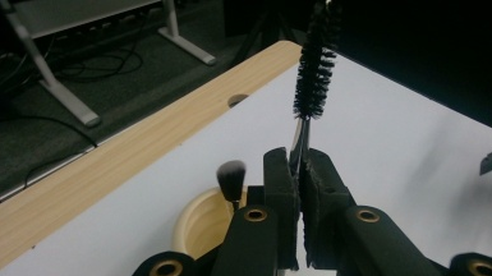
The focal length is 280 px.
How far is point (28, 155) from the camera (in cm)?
115.8
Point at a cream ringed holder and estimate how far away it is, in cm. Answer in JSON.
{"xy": [197, 224], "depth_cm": 26.7}
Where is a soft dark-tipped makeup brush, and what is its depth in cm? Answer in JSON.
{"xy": [230, 175], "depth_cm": 22.9}
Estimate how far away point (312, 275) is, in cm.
30.7
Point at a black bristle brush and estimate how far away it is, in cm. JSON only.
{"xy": [315, 63], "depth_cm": 9.2}
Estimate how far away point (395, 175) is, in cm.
40.8
